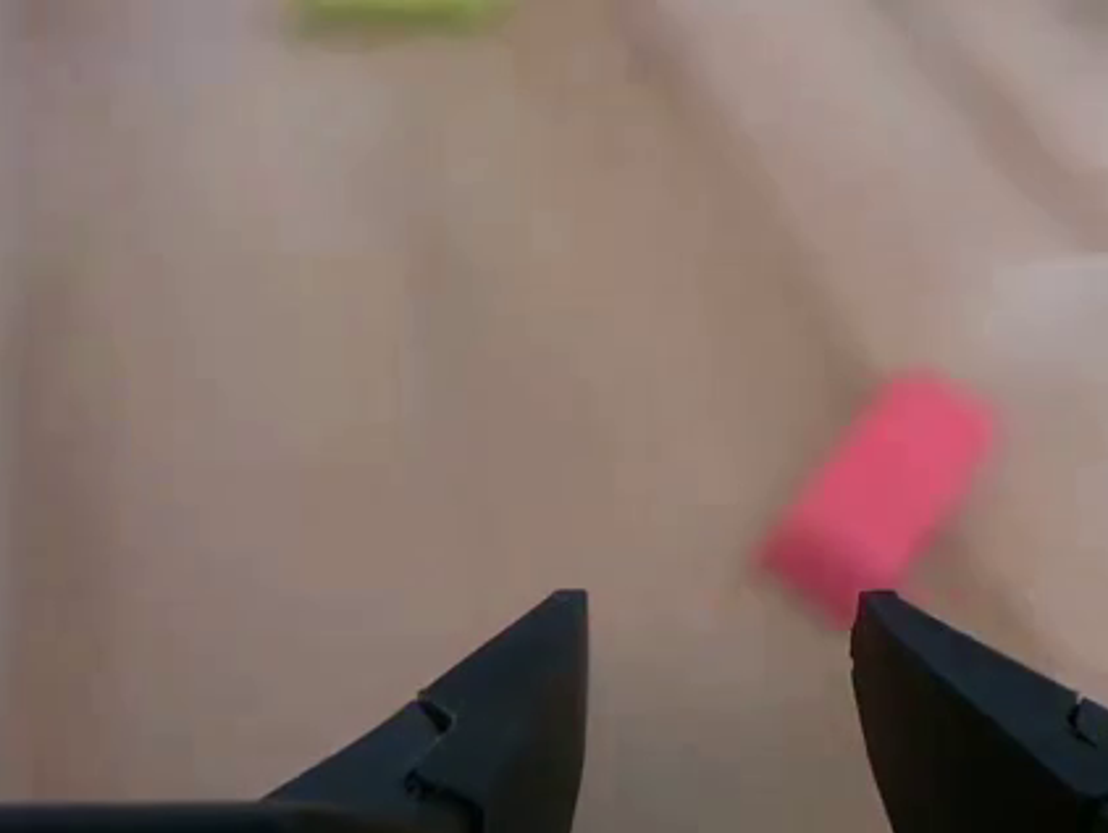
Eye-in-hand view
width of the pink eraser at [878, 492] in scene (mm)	21
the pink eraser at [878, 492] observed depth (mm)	138
